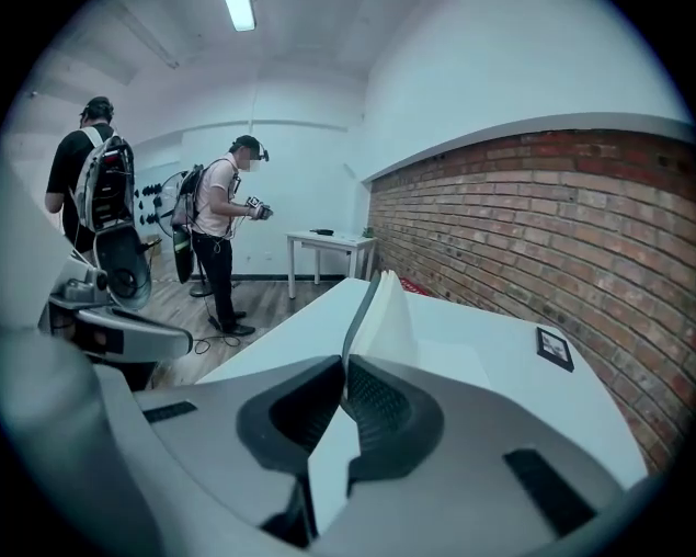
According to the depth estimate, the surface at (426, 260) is 104.6 cm from the camera.
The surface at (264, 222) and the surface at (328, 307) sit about 199.6 cm from each other.
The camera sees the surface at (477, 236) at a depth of 67.1 cm.
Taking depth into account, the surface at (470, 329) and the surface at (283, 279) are 225.4 cm apart.
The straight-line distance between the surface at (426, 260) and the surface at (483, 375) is 93.4 cm.
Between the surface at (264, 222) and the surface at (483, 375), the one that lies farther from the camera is the surface at (264, 222).
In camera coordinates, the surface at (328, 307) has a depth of 39.7 cm.
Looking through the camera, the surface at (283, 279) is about 223.7 cm away.
